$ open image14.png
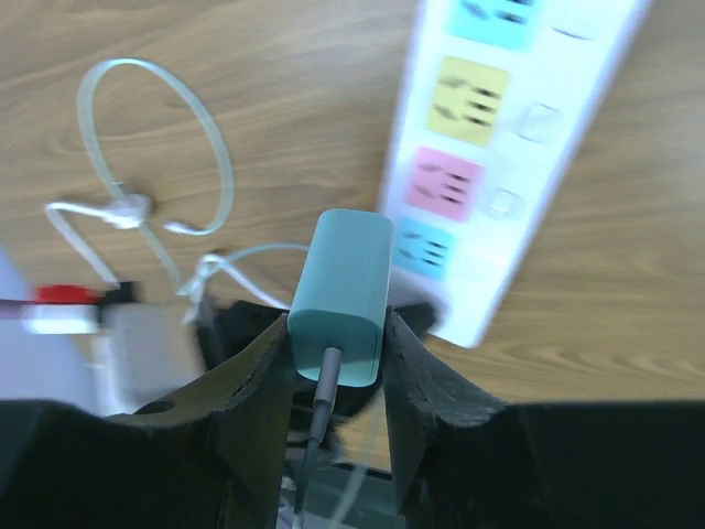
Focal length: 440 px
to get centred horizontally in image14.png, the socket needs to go left.
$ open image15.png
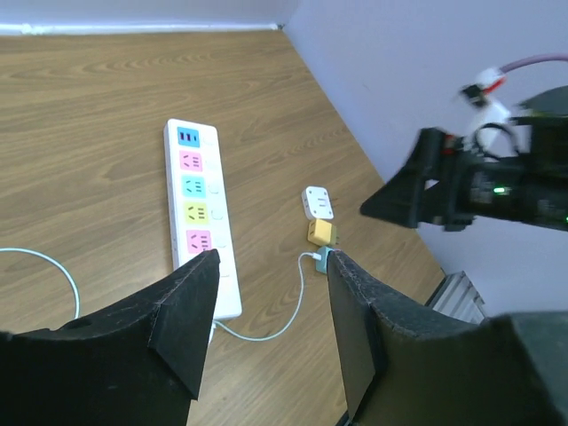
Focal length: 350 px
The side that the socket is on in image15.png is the left.
